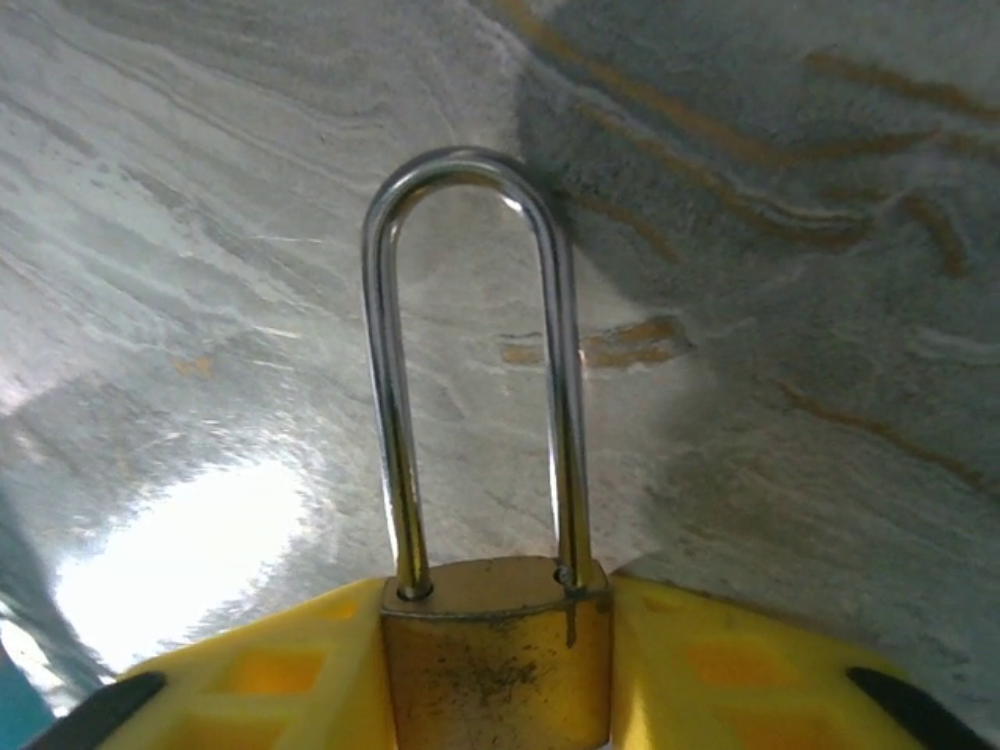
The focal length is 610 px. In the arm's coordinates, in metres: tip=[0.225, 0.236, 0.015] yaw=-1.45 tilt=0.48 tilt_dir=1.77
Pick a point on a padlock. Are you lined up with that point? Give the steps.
Padlock: at (497, 664)
Where the gripper would land: (509, 606)
Gap right in the picture ~ 0.006 m
Gap up in the picture ~ 0.007 m (measured parallel to the ground, though from here the point appears below the landing spot)
Picture right, in the arm's axes = (cos(yaw), sin(yaw)) = (cos(-1.45), sin(-1.45)) = (0.121, -0.993)
Picture up, in the arm's axes = (-sin(yaw), cos(yaw)) = (0.993, 0.121)
Move = gap right * picture right + gap up * picture up = 0.006 * (0.121, -0.993) + 0.007 * (0.993, 0.121) = (0.008, -0.005) m
Goal = tip + move = (0.225, 0.236) + (0.008, -0.005) = (0.233, 0.231) m
Distance to move = sqrt(0.008**2 + (-0.005)**2) = 0.009 m
Lined up (within 0.02 m)? 0.009 < 0.02, so yes
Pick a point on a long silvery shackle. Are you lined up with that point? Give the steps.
Long silvery shackle: at (391, 391)
Where the gripper would land: (509, 606)
Gap right in the picture ~ -0.013 m
Gap up in the picture ~ 0.038 m
Picture right, in the arm's axes = (cos(yaw), sin(yaw)) = (cos(-1.45), sin(-1.45)) = (0.121, -0.993)
Picture up, in the arm's axes = (-sin(yaw), cos(yaw)) = (0.993, 0.121)
Move = gap right * picture right + gap up * picture up = -0.013 * (0.121, -0.993) + 0.038 * (0.993, 0.121) = (0.036, 0.018) m
Goal = tip + move = (0.225, 0.236) + (0.036, 0.018) = (0.261, 0.254) m
Distance to move = sqrt(0.036**2 + 0.018**2) = 0.040 m
Lined up (within 0.02 m)? 0.040 >= 0.02, so no
